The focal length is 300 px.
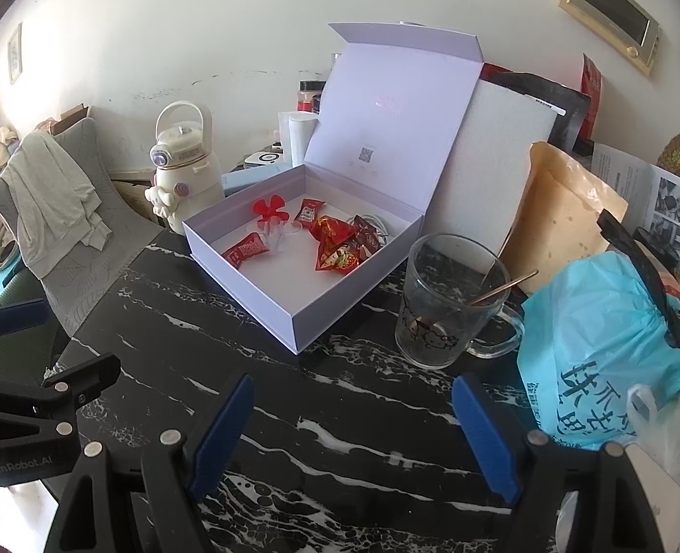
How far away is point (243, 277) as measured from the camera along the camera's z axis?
0.279 m

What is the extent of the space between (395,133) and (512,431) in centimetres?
37.9

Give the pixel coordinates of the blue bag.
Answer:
(612, 346)

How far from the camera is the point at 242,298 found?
319 millimetres

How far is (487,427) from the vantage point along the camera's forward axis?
7.5cm

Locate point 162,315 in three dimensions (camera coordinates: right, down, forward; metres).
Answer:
(-0.214, 0.044, 0.313)

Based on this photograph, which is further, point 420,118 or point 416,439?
point 420,118

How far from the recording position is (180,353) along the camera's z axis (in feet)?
0.917

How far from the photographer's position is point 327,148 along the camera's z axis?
0.434 metres

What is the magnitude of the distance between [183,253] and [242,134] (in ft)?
1.417

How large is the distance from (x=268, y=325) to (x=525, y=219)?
326 millimetres

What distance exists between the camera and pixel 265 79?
56.3 centimetres

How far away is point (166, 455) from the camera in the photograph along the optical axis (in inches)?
2.31

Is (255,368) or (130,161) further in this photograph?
(130,161)

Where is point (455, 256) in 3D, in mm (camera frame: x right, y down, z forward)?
(106, -19, 261)

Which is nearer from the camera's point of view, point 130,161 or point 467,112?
point 467,112

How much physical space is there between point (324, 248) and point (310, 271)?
34 mm

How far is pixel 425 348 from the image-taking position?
24.7 cm
